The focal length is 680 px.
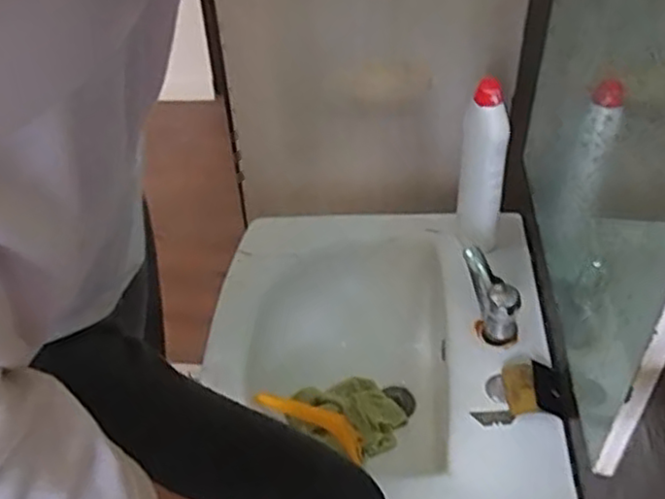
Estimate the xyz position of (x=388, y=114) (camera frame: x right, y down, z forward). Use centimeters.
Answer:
(9.2, -22.1, 111.9)

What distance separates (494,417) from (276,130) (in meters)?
0.621

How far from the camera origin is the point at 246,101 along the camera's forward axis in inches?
45.62

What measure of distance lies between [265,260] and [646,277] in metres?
0.551

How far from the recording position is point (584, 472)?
2.424 ft

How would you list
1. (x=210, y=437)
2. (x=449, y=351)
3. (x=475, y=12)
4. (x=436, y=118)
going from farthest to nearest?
(x=436, y=118), (x=475, y=12), (x=449, y=351), (x=210, y=437)

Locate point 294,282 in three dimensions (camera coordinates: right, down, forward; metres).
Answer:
(-0.056, 0.048, 1.018)

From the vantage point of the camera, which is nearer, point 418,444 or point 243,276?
point 418,444

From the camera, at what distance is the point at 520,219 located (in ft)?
3.359

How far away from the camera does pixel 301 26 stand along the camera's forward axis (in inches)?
42.69

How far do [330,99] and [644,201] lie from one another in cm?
50.7

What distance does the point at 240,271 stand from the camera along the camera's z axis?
1027 mm

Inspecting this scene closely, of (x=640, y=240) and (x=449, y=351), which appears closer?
(x=449, y=351)

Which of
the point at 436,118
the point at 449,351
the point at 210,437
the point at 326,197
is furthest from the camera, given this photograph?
the point at 326,197

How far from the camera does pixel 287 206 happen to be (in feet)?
3.993

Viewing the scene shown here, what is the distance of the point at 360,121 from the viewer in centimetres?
113.9

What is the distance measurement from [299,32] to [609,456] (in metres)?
0.780

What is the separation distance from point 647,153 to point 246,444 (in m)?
0.676

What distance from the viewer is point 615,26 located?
1.930 ft

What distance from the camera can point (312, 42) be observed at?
109.4cm

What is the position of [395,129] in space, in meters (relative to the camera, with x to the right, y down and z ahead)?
(0.104, -0.198, 1.130)

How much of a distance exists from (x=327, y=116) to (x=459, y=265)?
386 millimetres

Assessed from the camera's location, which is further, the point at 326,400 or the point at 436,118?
the point at 436,118
